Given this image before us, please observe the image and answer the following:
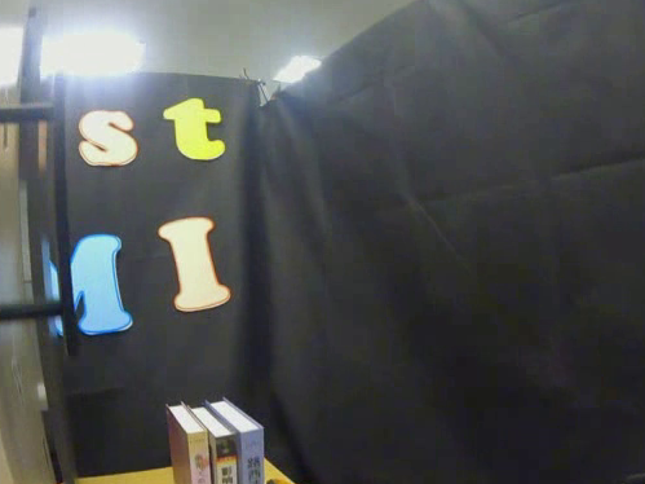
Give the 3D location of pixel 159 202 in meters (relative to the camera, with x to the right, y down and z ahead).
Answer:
(-0.443, -0.135, 1.117)

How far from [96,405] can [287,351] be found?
54.4 centimetres

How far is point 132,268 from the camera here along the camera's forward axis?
1031 mm

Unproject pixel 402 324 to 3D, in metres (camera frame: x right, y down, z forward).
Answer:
(0.188, 0.201, 0.936)

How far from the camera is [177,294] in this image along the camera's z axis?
1.075 m

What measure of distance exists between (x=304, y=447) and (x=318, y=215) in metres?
0.733

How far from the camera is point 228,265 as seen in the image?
116.9 centimetres

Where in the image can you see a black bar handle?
(60,216)

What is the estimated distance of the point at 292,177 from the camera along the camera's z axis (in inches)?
48.93

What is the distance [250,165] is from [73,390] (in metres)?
0.916

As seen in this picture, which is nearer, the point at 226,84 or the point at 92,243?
the point at 92,243

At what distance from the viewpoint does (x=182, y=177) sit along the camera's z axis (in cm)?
117.3

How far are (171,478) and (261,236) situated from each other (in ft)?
2.606

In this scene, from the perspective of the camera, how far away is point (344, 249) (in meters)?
1.092

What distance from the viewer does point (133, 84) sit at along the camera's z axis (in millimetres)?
1168

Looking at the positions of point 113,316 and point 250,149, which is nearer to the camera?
point 113,316

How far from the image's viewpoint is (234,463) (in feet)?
1.582
